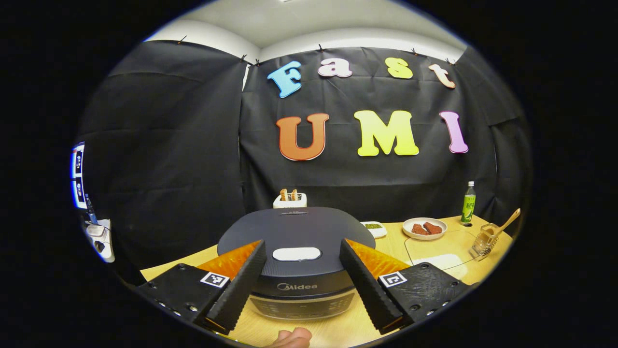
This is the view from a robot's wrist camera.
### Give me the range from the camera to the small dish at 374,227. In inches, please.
About 21.7 inches

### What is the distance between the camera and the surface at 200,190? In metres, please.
About 0.682 metres

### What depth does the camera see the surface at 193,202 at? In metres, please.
About 0.646 metres

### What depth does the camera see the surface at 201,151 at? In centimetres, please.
About 69.3 centimetres

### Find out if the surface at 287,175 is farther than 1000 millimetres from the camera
No

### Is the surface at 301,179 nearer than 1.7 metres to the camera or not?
Yes

